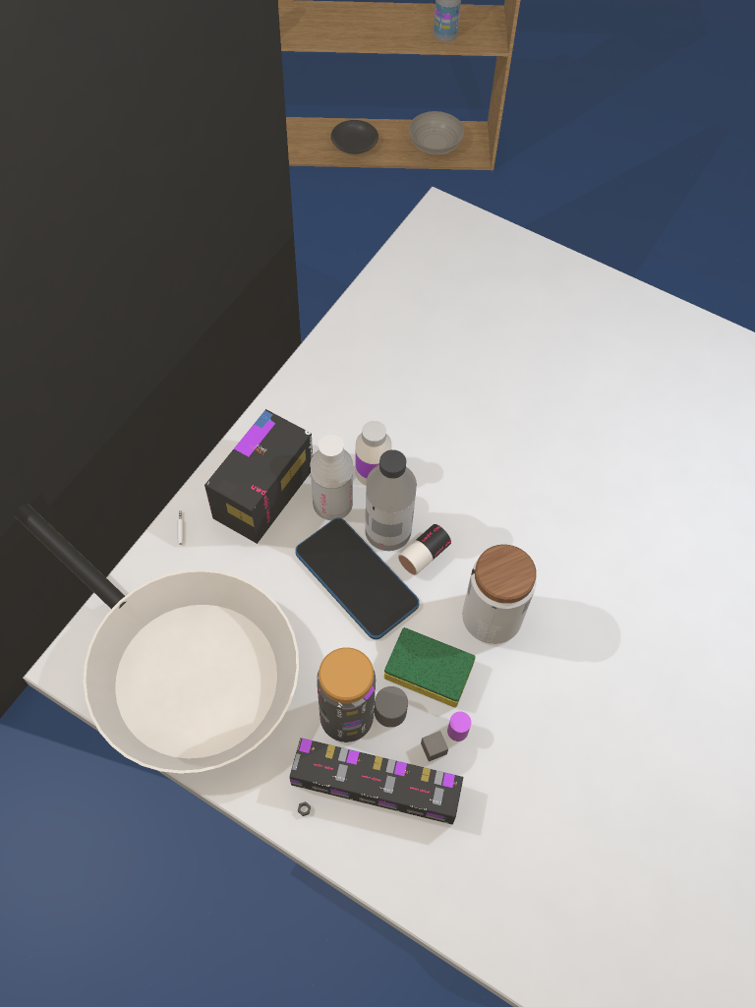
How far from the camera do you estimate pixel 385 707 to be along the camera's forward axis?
1.13 metres

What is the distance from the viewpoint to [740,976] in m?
1.03

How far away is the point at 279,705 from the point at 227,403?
3.182 feet

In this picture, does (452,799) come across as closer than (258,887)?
Yes

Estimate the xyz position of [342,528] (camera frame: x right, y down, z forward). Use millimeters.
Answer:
(-44, 31, 1265)

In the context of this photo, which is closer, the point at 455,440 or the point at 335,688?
the point at 335,688

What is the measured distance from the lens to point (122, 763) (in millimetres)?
1752

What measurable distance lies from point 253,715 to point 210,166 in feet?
2.78

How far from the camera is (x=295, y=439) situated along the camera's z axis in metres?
1.24

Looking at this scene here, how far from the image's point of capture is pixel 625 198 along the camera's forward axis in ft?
8.04

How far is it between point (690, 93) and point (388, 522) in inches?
78.09

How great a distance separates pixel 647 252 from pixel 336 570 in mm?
1479

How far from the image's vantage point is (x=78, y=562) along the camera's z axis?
1.18m

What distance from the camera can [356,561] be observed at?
4.080 ft

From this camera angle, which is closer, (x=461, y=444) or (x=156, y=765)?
(x=156, y=765)

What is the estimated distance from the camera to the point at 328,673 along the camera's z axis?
102.5cm

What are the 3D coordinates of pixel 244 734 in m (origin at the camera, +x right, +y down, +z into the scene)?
(-0.150, 0.260, 1.139)
